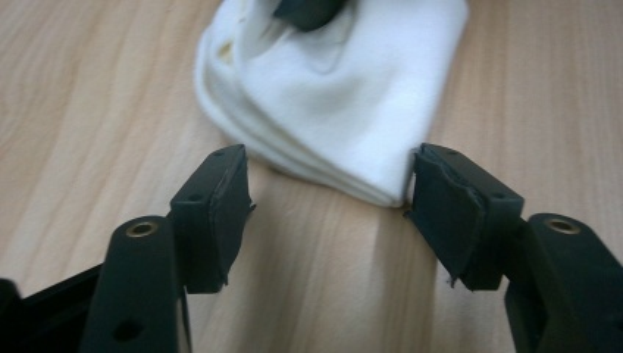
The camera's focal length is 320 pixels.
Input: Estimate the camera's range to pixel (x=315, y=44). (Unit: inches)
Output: 3.7 in
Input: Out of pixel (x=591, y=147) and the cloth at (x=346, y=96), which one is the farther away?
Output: pixel (x=591, y=147)
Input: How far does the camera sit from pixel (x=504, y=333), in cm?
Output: 9.1 cm
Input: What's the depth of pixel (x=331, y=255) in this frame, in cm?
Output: 10.1 cm
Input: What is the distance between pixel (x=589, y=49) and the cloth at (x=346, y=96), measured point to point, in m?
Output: 0.123 m
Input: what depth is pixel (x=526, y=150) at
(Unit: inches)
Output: 4.6 in
